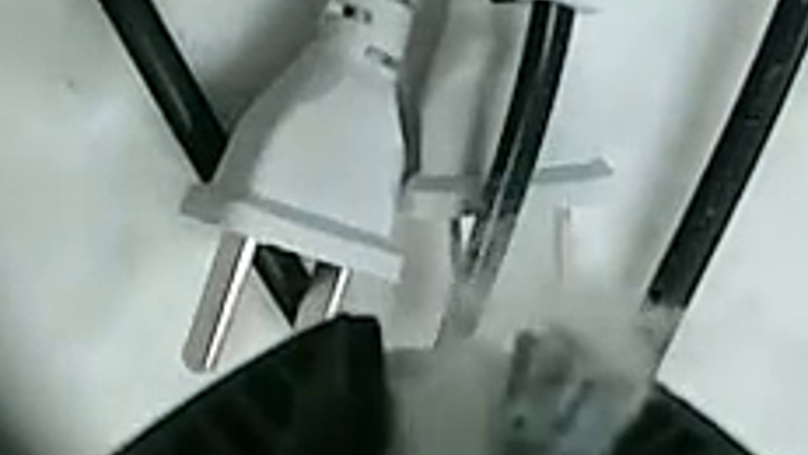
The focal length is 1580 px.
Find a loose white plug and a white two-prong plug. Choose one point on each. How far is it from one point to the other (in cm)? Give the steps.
Loose white plug: pixel (309, 162), depth ~ 17.2 cm
White two-prong plug: pixel (501, 428), depth ~ 12.1 cm
Offset in the image plane ~ 2.8 cm
Depth offset = 17.2 - 12.1 = 5.1 cm
Total distance = sqrt(offset in the image plane**2 + depth offset**2) = sqrt(2.8**2 + 5.1**2) = 5.8 cm
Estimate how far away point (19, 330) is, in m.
0.18
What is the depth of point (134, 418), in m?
0.19
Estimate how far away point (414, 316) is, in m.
0.19
